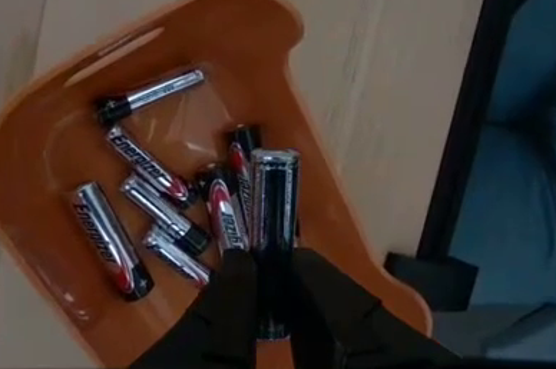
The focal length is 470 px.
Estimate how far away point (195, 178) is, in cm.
18.6
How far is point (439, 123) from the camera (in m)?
0.231
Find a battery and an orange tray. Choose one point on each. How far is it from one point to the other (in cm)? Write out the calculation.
Battery: pixel (93, 213), depth ≈ 16.9 cm
Orange tray: pixel (218, 42), depth ≈ 16.5 cm
Offset across the image ≈ 7.6 cm
Depth offset = 16.9 - 16.5 = 0.4 cm
Total distance = √(offset across the image² + depth offset²) = √(7.6² + 0.4²) = 7.6 cm
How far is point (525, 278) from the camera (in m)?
0.271
